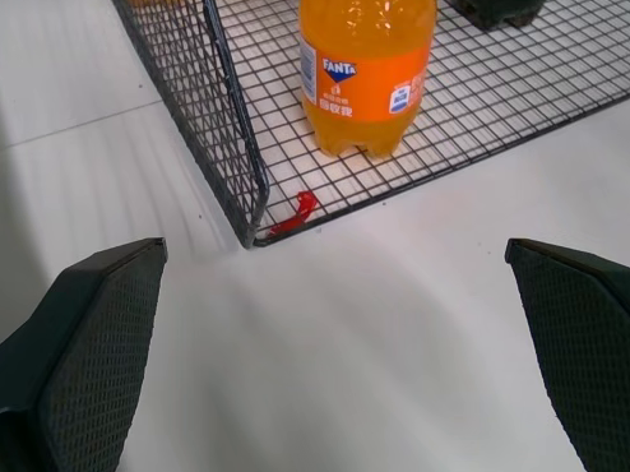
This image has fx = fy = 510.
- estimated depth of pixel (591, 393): 3.1 in
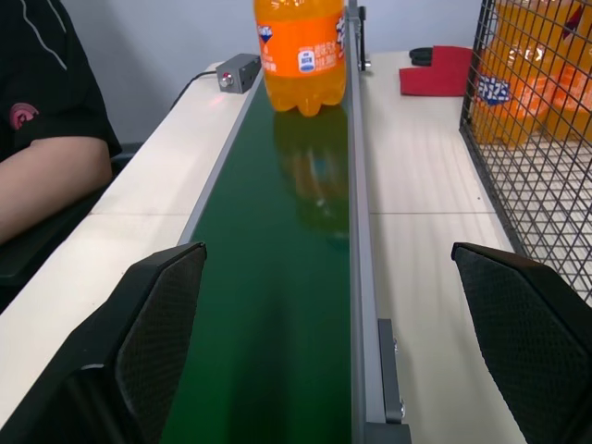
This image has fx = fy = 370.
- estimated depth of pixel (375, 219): 11.5 in
